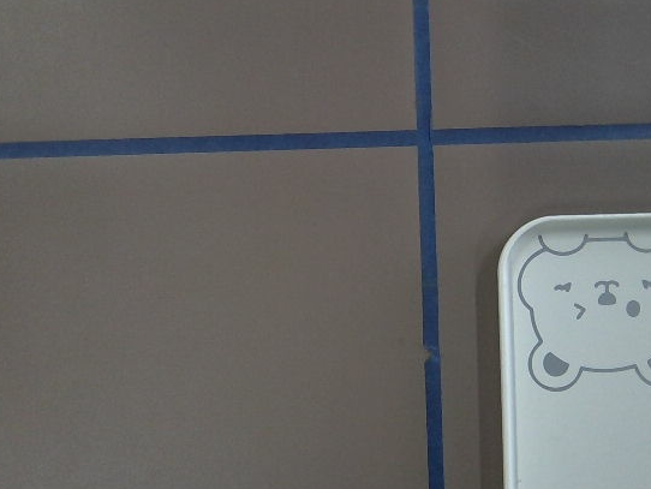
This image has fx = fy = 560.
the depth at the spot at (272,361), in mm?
Approximately 349 millimetres
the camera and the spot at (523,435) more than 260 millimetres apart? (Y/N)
Y
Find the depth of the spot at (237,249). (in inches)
Approximately 13.8 inches
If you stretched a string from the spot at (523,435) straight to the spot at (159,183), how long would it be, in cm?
Approximately 27.6 centimetres
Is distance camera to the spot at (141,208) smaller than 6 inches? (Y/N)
N
